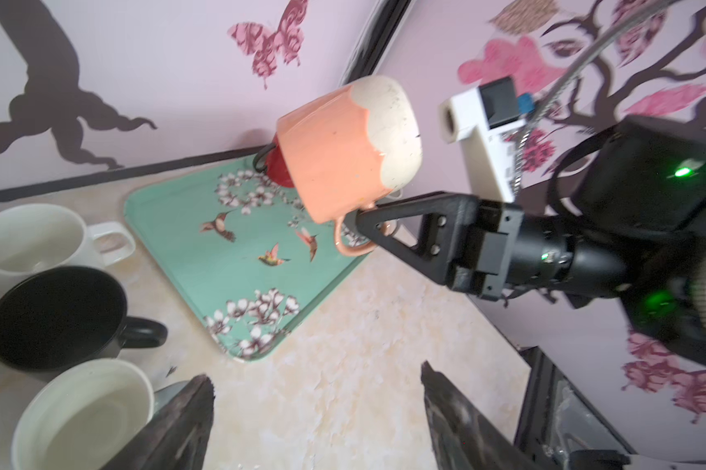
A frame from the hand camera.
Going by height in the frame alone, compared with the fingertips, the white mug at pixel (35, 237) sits higher.
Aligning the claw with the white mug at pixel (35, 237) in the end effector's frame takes 0.291 m left and 0.044 m down.
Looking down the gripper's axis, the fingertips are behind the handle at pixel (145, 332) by 0.137 m.
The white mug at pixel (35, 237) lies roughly 0.355 m from the fingertips.
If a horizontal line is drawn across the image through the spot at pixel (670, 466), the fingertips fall above it.
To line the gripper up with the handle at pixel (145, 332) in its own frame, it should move 0.161 m left and 0.109 m down.
